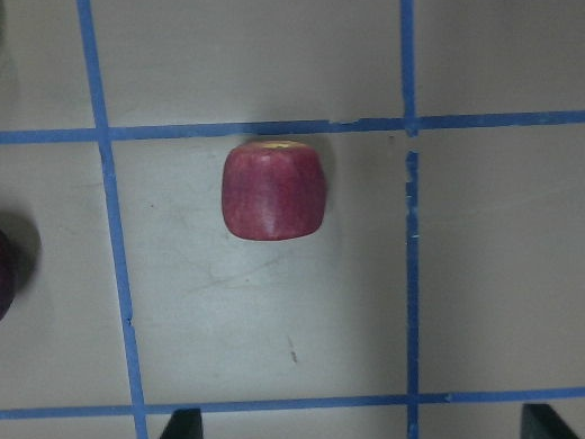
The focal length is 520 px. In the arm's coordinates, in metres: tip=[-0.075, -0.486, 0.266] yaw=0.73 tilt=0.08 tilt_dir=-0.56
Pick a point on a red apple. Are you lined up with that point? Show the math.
Red apple: at (273, 179)
Going straight down, the gripper lands at: (328, 237)
Gap right in the image ~ -0.037 m
Gap up in the image ~ 0.055 m
Image right, in the arm's axes = (cos(yaw), sin(yaw)) = (cos(0.73), sin(0.73)) = (0.745, 0.667)
Image up, in the arm's axes = (-sin(yaw), cos(yaw)) = (-0.667, 0.745)
Move = gap right * image right + gap up * image up = -0.037 * (0.745, 0.667) + 0.055 * (-0.667, 0.745) = (-0.064, 0.016) m
Goal = tip + move = (-0.075, -0.486) + (-0.064, 0.016) = (-0.139, -0.470) m
Distance to move = sqrt((-0.064)**2 + 0.016**2) = 0.066 m
Lined up (within 0.02 m)? 0.066 >= 0.02, so no
